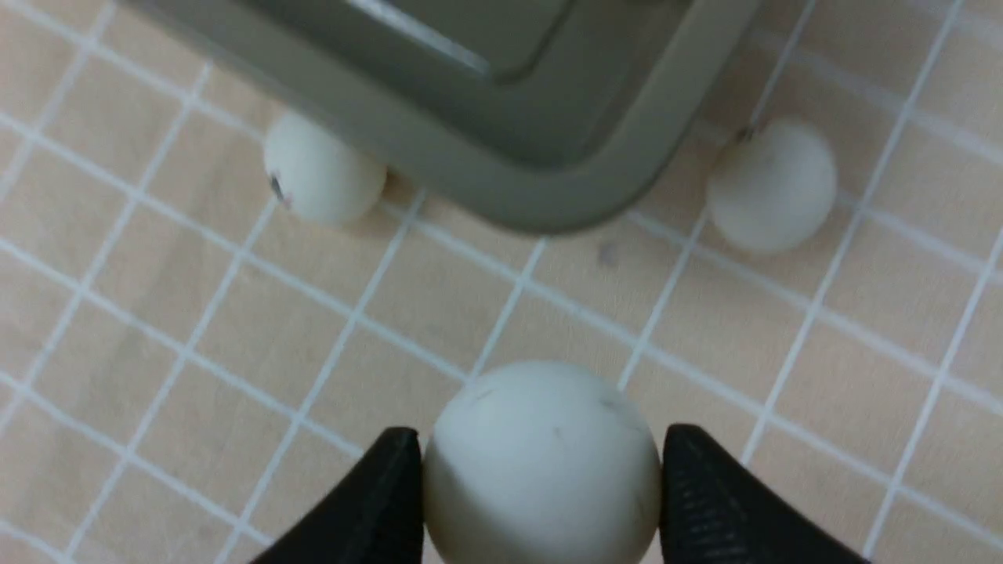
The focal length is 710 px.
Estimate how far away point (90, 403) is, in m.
0.256
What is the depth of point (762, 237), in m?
0.234
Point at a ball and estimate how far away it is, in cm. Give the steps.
Location: (329, 181)
Endpoints: (265, 143), (371, 208)
Span in pixels = √((371 - 265)² + (208 - 143)²) = 124 px
Actual span ≈ 3.9 cm
Distance = focal length × actual span / span in pixels = 710 × 3.9 / 124 = 22.3 cm
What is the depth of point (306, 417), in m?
0.253
